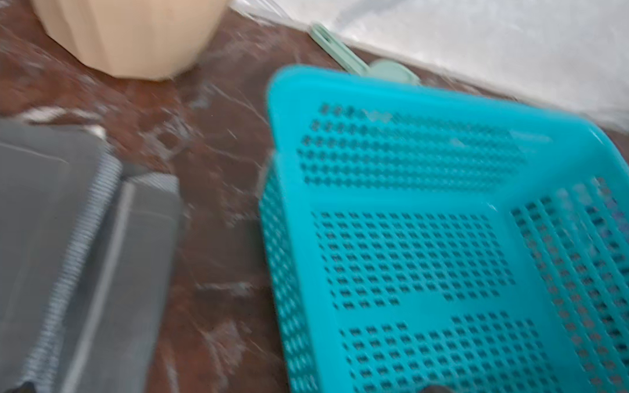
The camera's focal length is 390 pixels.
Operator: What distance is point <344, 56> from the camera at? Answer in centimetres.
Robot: 45.9 centimeters
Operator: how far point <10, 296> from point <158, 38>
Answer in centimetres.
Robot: 18.5 centimeters
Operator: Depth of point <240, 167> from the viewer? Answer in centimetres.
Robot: 32.3 centimeters
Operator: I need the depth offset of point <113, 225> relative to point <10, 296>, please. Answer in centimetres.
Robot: 5.2 centimeters
